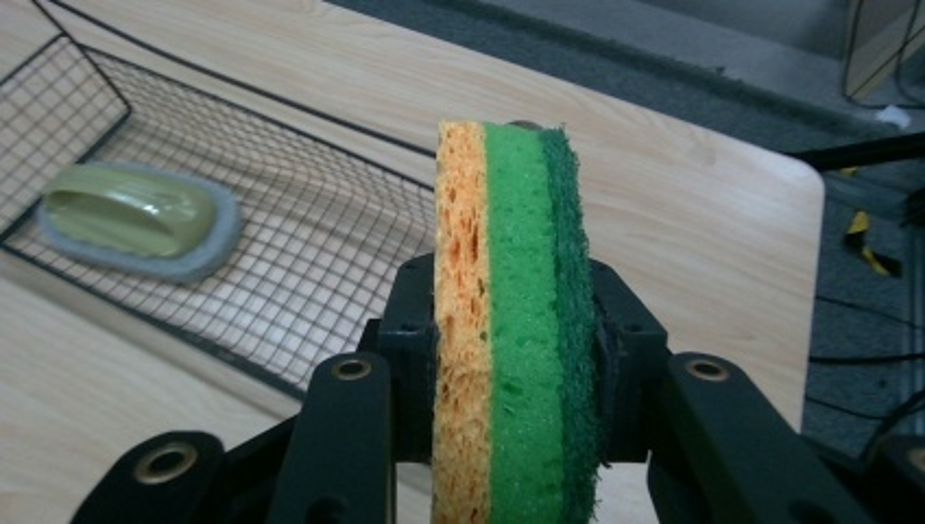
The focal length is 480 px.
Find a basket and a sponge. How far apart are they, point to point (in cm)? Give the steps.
Basket: pixel (339, 212), depth ≈ 37.0 cm
Sponge: pixel (515, 409), depth ≈ 7.2 cm
Offset across the image ≈ 12.0 cm
Depth offset = 37.0 - 7.2 = 29.8 cm
Distance = √(offset across the image² + depth offset²) = √(12.0² + 29.8²) = 32.1 cm
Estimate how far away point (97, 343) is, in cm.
32.1
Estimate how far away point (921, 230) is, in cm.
114.5
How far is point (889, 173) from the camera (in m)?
1.22
